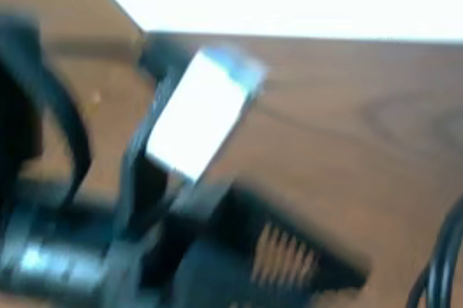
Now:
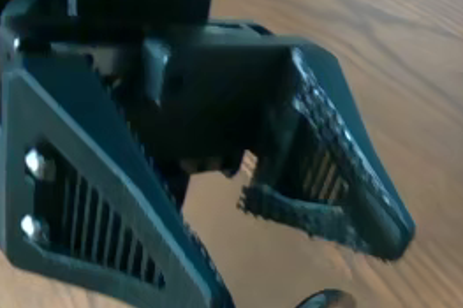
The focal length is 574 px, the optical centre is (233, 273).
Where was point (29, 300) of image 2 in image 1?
out of view
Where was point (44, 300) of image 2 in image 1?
out of view
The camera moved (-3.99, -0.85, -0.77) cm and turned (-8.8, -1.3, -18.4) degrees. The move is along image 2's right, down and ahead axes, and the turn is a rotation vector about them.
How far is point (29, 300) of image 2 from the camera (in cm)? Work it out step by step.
Match in image 1: out of view, so can't triangulate
Depth ≈ 75.8 cm
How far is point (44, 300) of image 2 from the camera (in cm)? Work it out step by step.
Match in image 1: out of view, so can't triangulate
Depth ≈ 74.5 cm
